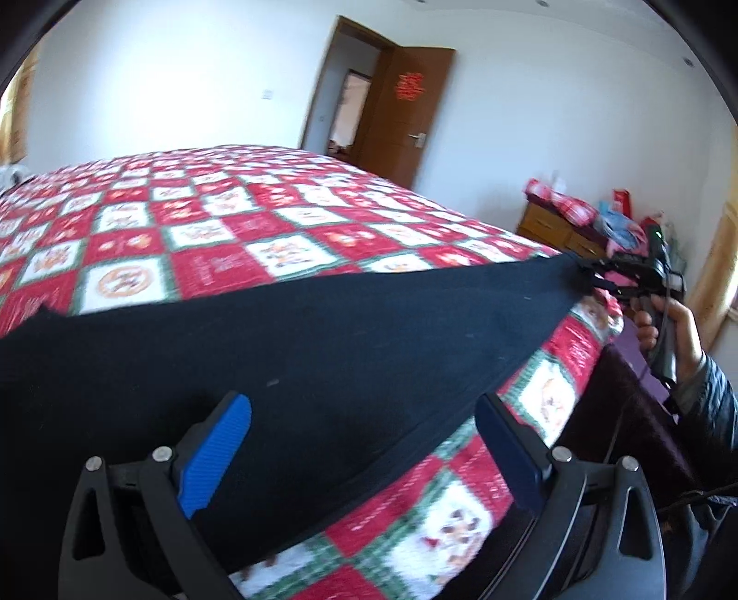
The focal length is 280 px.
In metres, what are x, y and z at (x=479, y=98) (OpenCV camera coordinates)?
(1.061, -1.938, 1.798)

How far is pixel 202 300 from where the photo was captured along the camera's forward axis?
0.164 m

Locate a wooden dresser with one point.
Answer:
(554, 226)

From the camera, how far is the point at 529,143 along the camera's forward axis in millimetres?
1651

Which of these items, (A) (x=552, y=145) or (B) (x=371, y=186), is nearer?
(B) (x=371, y=186)

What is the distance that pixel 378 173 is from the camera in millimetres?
2728

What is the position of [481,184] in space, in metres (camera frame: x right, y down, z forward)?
(1.040, -1.118, 2.071)

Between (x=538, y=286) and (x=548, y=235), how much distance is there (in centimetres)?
146.7

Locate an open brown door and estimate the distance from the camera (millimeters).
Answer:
(406, 116), 2269 millimeters

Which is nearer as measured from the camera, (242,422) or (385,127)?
(242,422)

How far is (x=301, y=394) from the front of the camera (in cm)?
14.4

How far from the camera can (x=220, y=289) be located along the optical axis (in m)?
0.206

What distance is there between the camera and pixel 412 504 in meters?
0.124

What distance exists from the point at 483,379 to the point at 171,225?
382 mm

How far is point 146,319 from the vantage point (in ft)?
0.436

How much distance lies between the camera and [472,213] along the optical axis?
2215 millimetres

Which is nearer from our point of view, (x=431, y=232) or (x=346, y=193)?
(x=431, y=232)

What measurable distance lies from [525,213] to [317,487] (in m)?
1.836

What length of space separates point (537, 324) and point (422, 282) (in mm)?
143
